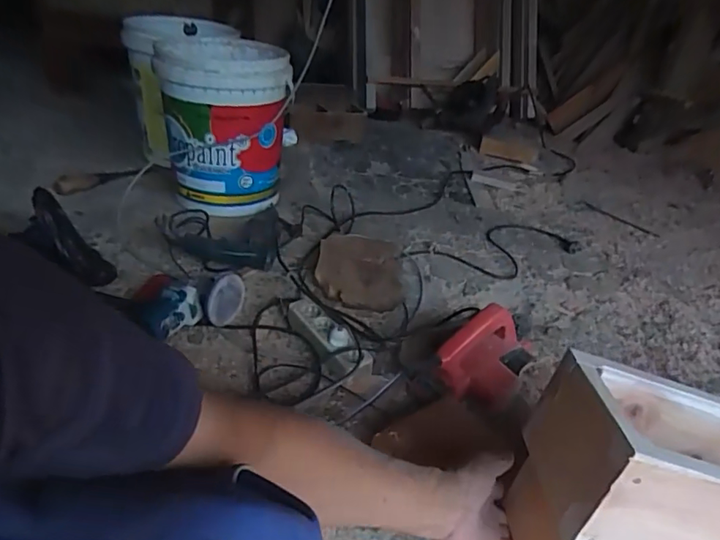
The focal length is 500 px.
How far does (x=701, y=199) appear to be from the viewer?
5.855ft

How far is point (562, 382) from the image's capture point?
19.78 inches

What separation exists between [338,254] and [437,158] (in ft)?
2.737

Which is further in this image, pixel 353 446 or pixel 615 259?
pixel 615 259

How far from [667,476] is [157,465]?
14.11 inches

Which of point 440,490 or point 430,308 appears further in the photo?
point 430,308

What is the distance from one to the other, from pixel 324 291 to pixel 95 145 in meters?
1.466

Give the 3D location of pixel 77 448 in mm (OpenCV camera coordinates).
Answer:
(-130, 82, 231)

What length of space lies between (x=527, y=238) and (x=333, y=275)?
615mm

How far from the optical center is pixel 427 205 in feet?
4.783

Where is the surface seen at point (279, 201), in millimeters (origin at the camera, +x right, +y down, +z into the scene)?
(-207, -177, 1302)

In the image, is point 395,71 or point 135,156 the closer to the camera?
point 135,156

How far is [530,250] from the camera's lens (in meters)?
1.319

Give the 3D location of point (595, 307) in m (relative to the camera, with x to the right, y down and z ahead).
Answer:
(0.534, 0.085, 1.143)

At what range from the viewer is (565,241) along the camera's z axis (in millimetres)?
1363

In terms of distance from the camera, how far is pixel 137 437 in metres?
0.262

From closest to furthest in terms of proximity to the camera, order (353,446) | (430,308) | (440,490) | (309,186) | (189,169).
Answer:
(353,446) < (440,490) < (430,308) < (189,169) < (309,186)

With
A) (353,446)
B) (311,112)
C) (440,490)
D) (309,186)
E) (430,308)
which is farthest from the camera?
(311,112)

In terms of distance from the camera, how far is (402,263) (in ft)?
3.732

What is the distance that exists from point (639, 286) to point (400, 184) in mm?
707

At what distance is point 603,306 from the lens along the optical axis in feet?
3.770

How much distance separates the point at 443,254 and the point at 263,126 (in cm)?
51.8

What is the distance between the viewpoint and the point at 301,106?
1693 mm
